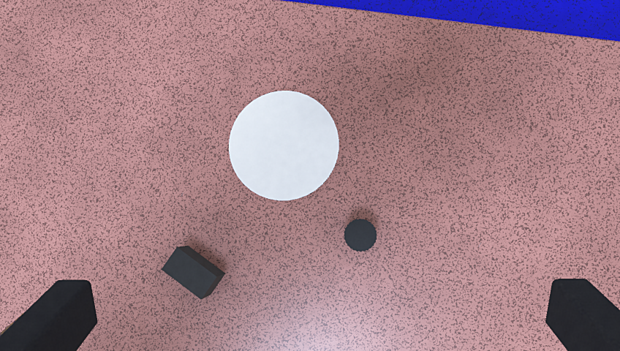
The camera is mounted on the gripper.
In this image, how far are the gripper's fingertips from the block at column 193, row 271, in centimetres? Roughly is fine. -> ~29 cm.
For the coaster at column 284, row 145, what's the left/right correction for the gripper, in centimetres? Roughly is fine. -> 3 cm to the left.
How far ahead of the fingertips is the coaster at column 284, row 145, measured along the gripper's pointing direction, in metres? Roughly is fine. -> ~0.30 m.
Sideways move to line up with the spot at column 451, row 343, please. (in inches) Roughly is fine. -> 4 in to the right.
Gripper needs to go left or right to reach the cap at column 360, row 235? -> Right.
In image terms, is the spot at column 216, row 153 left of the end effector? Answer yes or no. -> Yes.
